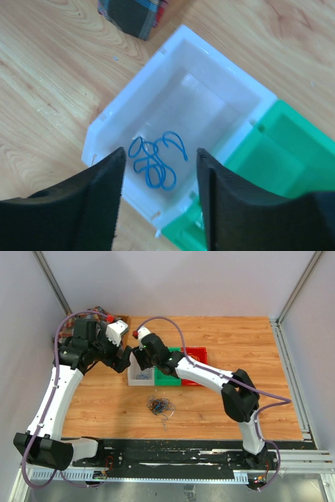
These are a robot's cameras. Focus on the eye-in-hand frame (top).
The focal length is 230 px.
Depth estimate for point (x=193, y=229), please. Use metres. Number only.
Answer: 0.242
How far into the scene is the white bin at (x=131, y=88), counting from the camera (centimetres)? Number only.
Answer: 21.9
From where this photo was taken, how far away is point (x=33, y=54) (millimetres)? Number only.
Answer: 312
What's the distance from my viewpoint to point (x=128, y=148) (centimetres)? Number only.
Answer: 28.7
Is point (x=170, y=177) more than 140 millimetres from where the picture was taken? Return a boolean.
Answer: True
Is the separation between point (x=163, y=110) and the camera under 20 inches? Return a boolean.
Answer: True
